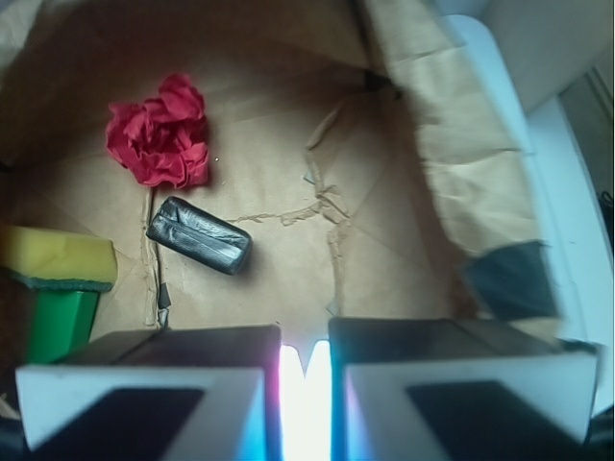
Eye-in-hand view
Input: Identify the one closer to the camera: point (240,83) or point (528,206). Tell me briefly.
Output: The closer one is point (528,206).
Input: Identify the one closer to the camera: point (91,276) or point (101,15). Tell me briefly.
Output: The closer one is point (101,15).
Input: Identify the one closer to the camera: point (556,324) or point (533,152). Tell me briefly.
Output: The closer one is point (556,324).
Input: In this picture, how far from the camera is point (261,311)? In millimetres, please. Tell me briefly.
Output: Estimated at 180 mm.
